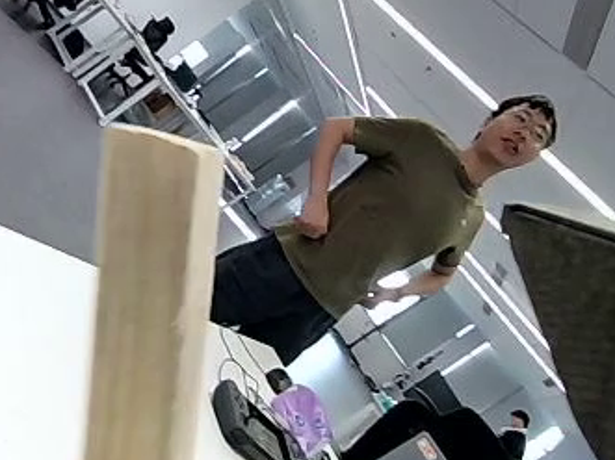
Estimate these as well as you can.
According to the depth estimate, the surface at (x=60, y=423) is 438 mm from the camera.
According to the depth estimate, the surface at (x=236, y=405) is 777 mm from the camera.
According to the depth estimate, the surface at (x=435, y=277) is 1596 mm from the camera.
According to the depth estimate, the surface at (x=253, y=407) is 842 mm from the camera.
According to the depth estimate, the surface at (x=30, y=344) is 463 mm from the camera.
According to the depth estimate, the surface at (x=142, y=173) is 65 mm from the camera.
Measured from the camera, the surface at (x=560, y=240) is 87 mm away.
